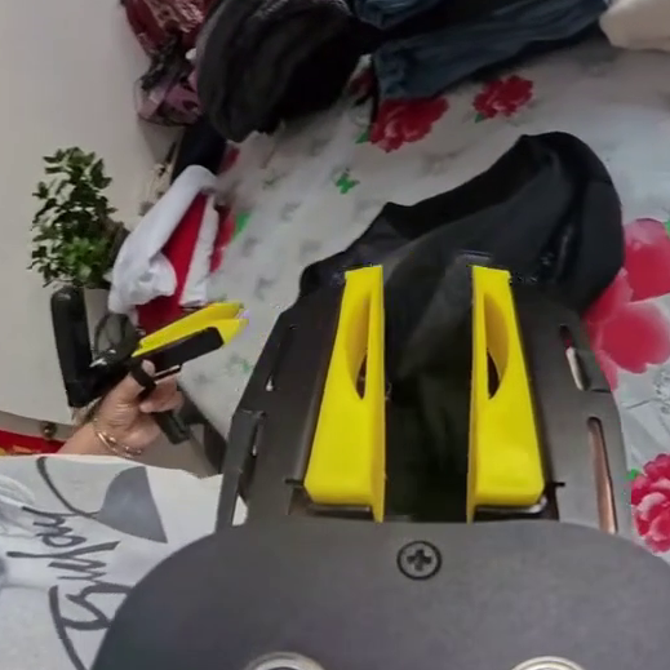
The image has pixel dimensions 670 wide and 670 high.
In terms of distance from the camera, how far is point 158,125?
118.5cm

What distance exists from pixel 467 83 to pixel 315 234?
292 mm

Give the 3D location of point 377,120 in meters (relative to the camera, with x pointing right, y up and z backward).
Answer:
(0.053, 0.308, -0.464)

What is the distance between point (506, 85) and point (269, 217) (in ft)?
1.422

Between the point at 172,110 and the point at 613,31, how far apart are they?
127.7 centimetres

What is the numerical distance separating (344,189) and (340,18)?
0.244m

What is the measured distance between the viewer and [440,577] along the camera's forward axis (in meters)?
0.046

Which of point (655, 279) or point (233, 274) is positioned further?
point (233, 274)

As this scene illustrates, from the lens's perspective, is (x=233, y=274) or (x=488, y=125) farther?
(x=233, y=274)

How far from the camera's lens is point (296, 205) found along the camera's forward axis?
1.840ft

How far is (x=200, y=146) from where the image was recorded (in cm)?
86.6

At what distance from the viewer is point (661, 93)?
0.191 meters

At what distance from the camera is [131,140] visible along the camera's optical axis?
1.139 m

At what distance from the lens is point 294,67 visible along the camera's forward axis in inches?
18.02

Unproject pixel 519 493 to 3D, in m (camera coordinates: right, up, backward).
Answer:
(0.032, -0.030, -0.057)

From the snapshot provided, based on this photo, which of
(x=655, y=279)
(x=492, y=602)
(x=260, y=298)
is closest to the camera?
(x=492, y=602)

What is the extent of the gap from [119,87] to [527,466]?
1.604 m

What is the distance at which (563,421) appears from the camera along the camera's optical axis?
0.064m

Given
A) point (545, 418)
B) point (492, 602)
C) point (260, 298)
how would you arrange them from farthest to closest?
point (260, 298) → point (545, 418) → point (492, 602)

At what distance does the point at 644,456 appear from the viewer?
18.0 cm

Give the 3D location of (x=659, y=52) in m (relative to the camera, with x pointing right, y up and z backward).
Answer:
(0.314, 0.276, -0.187)

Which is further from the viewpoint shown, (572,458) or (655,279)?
(655,279)

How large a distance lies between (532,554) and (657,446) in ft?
0.748
